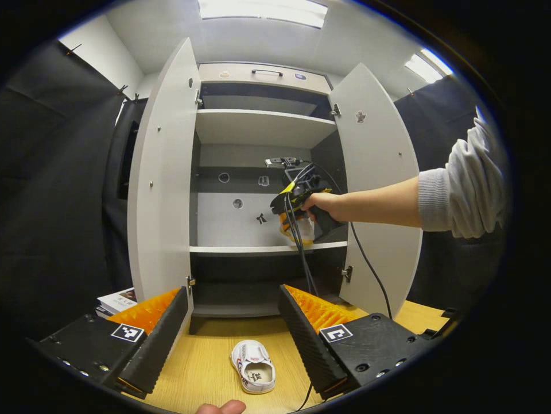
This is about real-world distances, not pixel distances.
Query: need distance the spot at pixel (229, 158) to the spot at pixel (252, 274)
Round it.
Result: Just about 53 cm.
Query: need distance the shoe cabinet at (263, 129) to the spot at pixel (299, 137)
Round it.
Result: Just about 15 cm.
Query: need distance the spot at pixel (265, 158) to the spot at pixel (270, 194)
Round it.
Result: Just about 17 cm.
Query: need distance the spot at pixel (226, 160) to the spot at pixel (119, 123)
Round it.
Result: Just about 74 cm.
Query: Estimate the camera's range to the spot at pixel (229, 158). Round it.
Result: Maybe 70 cm.
Query: Estimate the distance from the camera to the shoe cabinet at (263, 129). Round it.
Result: That's 59 cm.
Query: Range to the spot at pixel (299, 137)? Round it.
Result: Its depth is about 65 cm.
Query: What depth would a depth sensor at the camera report for the spot at pixel (270, 194)? Round it.
Result: Roughly 73 cm from the viewpoint.
